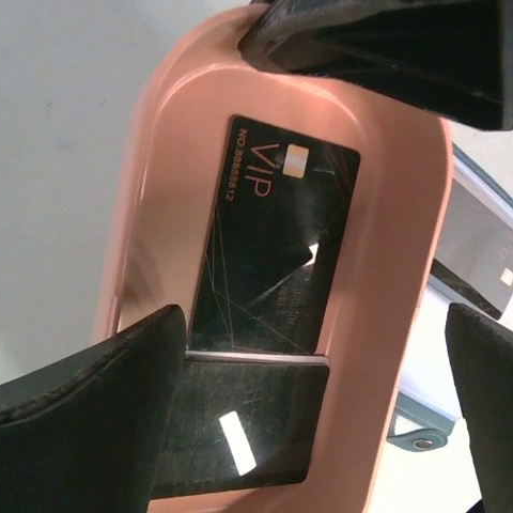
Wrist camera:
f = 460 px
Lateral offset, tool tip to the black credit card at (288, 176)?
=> left: 1cm
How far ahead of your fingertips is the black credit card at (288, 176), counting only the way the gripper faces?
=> roughly 4cm
